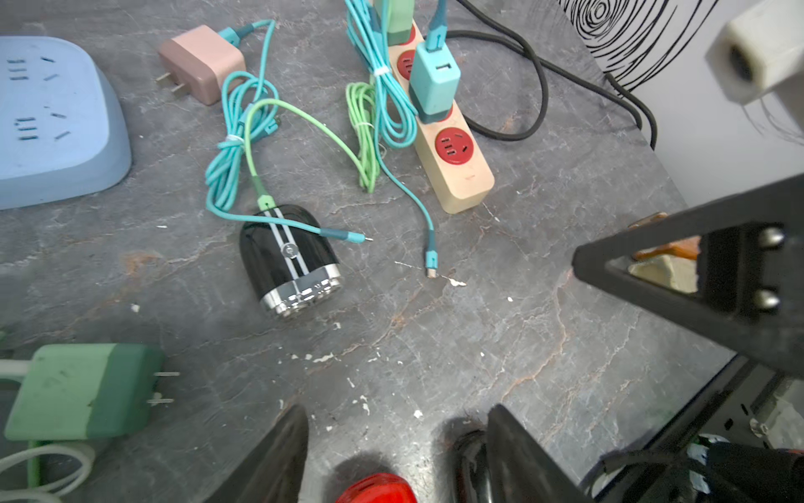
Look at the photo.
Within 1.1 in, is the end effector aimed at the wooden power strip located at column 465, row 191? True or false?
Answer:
false
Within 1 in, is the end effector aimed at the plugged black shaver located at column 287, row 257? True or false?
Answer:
false
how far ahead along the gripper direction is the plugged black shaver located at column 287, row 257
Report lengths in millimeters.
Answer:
~99 mm
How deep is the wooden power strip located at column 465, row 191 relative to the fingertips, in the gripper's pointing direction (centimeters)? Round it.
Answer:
~18 cm
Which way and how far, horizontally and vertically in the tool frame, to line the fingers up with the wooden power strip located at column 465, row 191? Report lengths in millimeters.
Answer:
right: 59 mm, then up: 22 mm
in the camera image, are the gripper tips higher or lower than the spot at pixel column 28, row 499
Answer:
higher
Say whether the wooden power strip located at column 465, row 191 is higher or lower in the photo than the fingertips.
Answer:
higher
